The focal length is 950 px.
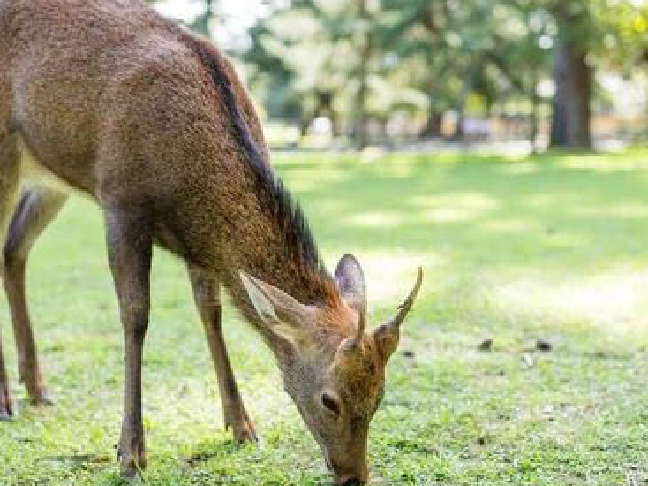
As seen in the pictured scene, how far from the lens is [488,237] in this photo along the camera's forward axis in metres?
10.7

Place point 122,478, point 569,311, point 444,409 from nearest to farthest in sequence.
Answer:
1. point 122,478
2. point 444,409
3. point 569,311

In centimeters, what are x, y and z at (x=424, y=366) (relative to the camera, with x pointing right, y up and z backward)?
(59, -73, -558)

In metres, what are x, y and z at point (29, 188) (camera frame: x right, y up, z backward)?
(-1.70, 0.32, -5.53)

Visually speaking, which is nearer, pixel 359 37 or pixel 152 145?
pixel 152 145

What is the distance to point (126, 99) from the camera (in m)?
4.47

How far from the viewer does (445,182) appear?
1962cm

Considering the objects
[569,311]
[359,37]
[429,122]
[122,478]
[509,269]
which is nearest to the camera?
[122,478]

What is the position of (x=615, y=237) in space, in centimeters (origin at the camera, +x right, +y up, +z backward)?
(315, 6, -1028)

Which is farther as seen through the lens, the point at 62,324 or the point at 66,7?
the point at 62,324

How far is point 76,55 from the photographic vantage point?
187 inches

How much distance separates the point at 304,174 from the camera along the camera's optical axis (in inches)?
944

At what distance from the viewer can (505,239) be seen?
10515mm

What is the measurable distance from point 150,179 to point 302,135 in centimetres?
5028

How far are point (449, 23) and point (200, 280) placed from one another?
103 feet

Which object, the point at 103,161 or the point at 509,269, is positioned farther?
the point at 509,269

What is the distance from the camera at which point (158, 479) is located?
401cm

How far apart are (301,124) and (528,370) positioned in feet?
174

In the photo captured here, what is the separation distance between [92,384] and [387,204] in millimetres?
10002

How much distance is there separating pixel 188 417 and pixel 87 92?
5.54 feet

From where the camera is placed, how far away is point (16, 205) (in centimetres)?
540

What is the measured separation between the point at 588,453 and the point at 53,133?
116 inches

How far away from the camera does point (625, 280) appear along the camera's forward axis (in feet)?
25.9
